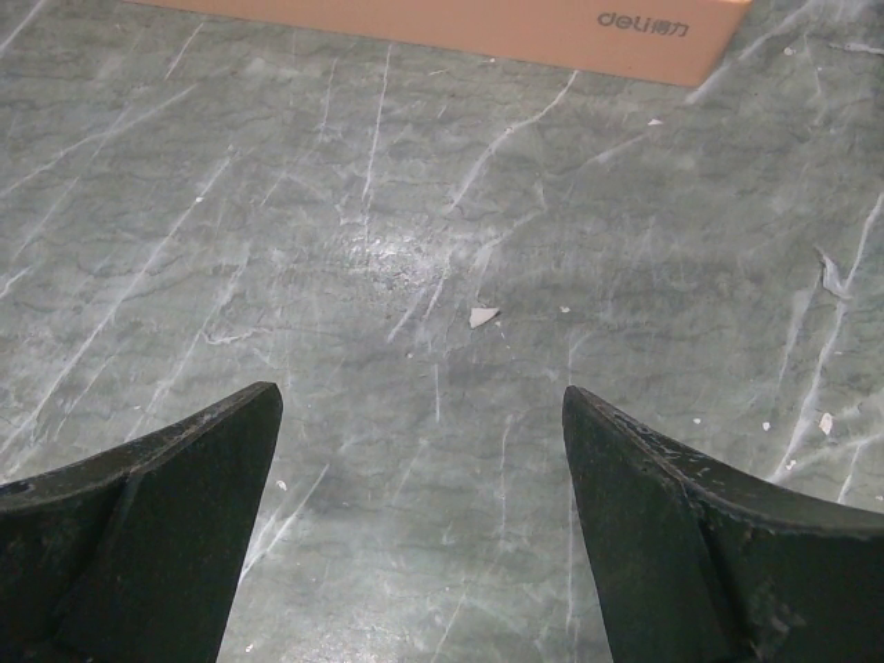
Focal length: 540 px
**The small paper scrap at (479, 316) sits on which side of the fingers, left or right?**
Right

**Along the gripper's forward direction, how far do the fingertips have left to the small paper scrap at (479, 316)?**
0.052 m

